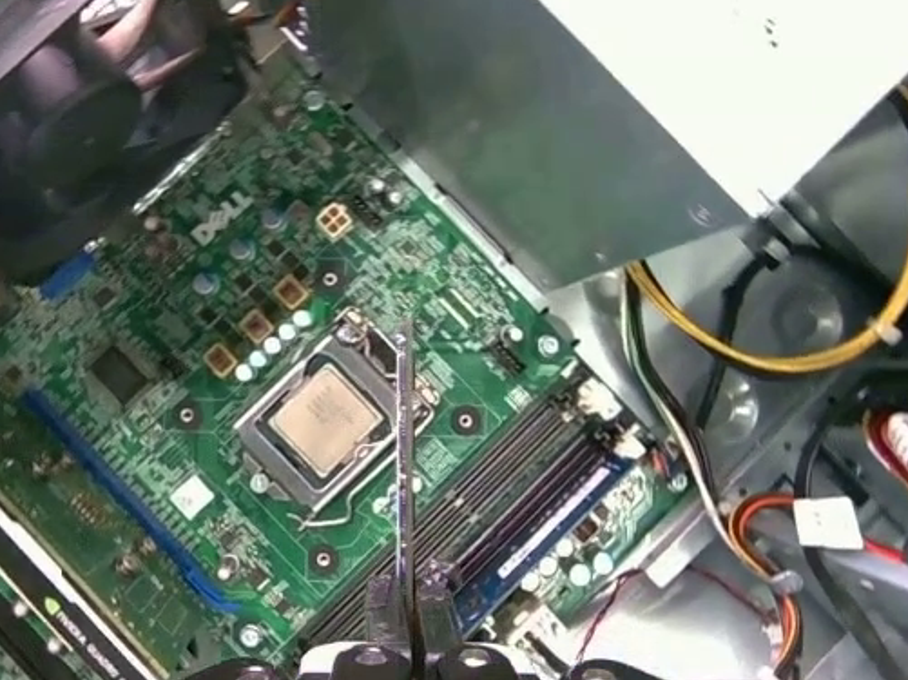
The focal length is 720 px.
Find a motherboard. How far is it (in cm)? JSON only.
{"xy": [125, 476], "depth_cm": 27.1}
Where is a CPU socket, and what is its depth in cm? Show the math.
Pixel: (319, 427)
Opposite edges: (272, 480), (385, 368)
Size in pixels = √((385 - 272)² + (480 - 368)²) = 159 px
True size ≈ 5.9 cm
Distance from the camera = focal length · true size / size in pixels = 720 · 5.9 / 159 = 26.7 cm
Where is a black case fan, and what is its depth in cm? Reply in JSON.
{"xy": [49, 118], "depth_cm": 16.3}
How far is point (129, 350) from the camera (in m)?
0.273
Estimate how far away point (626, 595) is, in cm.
28.6
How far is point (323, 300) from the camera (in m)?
0.276
